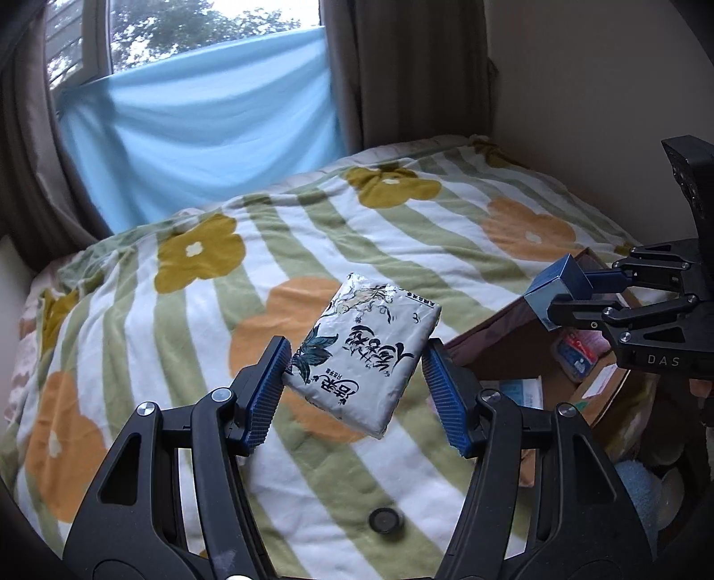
> Check the photo: how much farther is point x=533, y=99 than point x=272, y=379? Measure in inches.
27.4 inches
> Need the farther of point x=408, y=220 and point x=148, y=168 from the camera.
point x=148, y=168
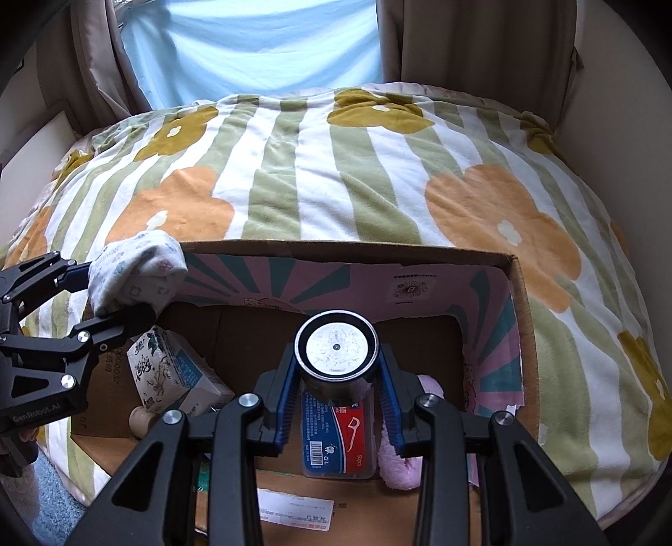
> Check the photo: how much farther is point x=247, y=155 than point x=345, y=479? Measure in inches.
11.1 inches
> Need the farther of point x=428, y=240 and point x=183, y=425 from the camera.
point x=428, y=240
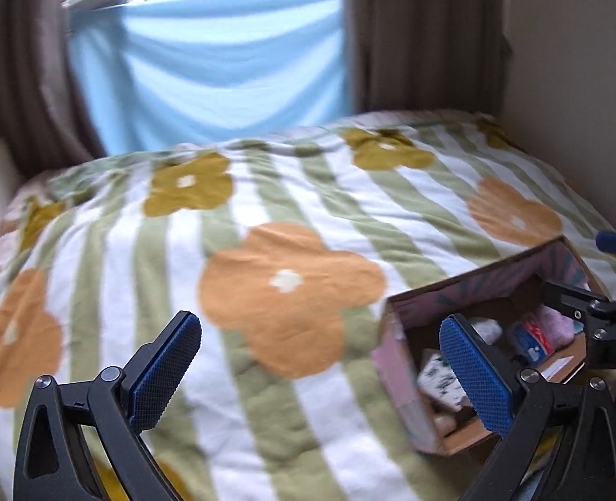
> Check the photo: how much farther is point x=243, y=75 than point x=166, y=205? Measure in inches.
12.5 inches
> Need the farther of point x=406, y=74 and point x=196, y=460 from the camera.
point x=406, y=74
